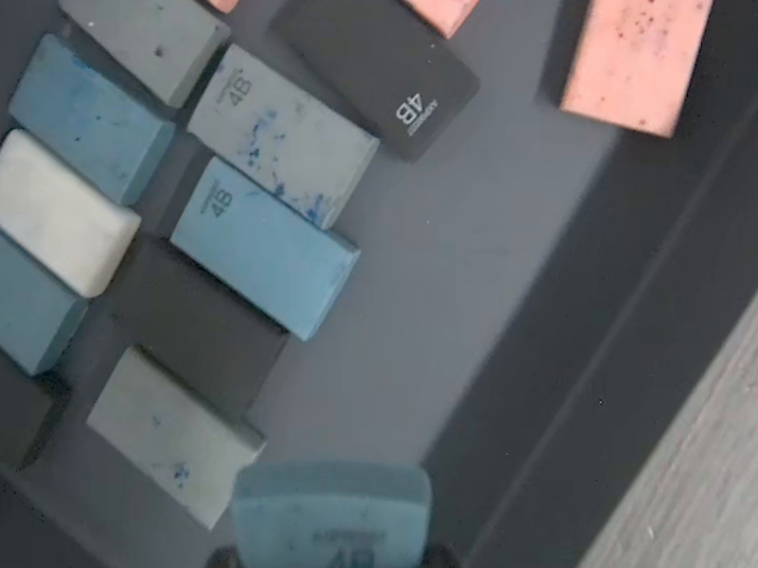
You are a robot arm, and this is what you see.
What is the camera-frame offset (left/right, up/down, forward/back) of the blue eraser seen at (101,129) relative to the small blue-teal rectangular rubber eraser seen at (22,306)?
right by 0.024 m; up by 0.046 m; back by 0.007 m
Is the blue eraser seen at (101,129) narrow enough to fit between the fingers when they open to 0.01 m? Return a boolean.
false
